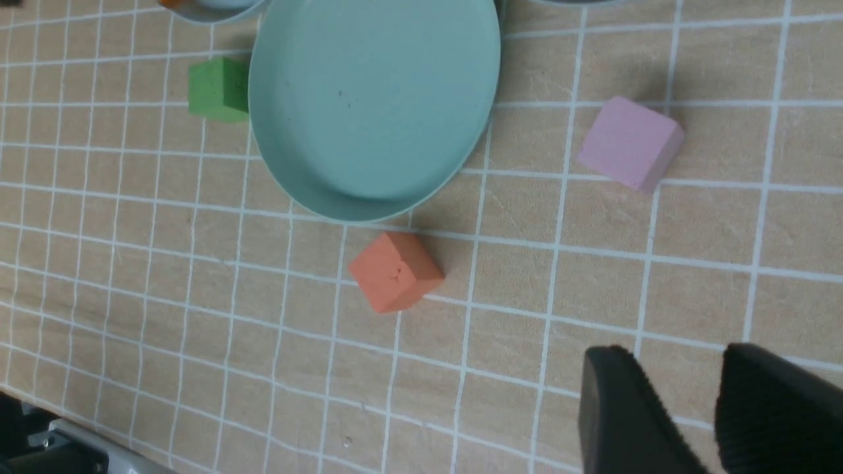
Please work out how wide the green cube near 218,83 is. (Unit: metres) 0.043 meters
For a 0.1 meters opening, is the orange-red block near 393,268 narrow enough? Yes
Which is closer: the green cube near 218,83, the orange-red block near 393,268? The orange-red block
